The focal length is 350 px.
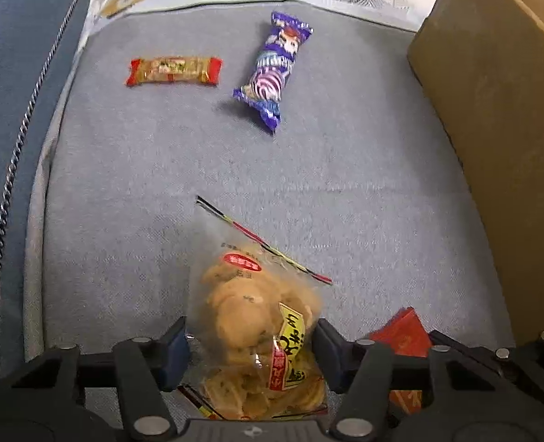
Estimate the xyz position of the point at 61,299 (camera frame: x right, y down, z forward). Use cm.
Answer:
(-11.7, 4.3, 16.3)

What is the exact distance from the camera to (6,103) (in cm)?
14.5

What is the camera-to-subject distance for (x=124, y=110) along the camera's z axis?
224 millimetres

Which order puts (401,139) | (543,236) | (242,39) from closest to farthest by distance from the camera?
(543,236), (401,139), (242,39)

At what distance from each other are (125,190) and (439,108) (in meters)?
0.250

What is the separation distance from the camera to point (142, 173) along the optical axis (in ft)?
0.658

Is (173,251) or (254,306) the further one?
(173,251)

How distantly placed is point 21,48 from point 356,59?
0.259m

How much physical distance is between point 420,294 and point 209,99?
189mm

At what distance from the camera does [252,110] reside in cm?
23.1

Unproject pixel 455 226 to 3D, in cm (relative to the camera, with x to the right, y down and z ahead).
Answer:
(12.6, 0.2, 21.4)

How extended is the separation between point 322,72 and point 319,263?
0.158m

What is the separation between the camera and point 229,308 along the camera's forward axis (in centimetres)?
11.6

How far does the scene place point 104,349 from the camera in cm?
15.5

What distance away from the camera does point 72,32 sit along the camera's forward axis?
246 mm

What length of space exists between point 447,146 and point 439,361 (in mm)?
214

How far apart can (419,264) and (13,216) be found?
242 mm

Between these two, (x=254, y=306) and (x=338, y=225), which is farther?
(x=338, y=225)

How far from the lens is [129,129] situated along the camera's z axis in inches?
8.51

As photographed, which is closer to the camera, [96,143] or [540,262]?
[540,262]

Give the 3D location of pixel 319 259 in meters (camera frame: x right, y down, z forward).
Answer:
(0.027, 0.021, 0.189)

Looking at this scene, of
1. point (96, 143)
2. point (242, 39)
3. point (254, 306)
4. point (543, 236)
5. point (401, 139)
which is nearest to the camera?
point (254, 306)

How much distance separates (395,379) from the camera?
0.090 meters
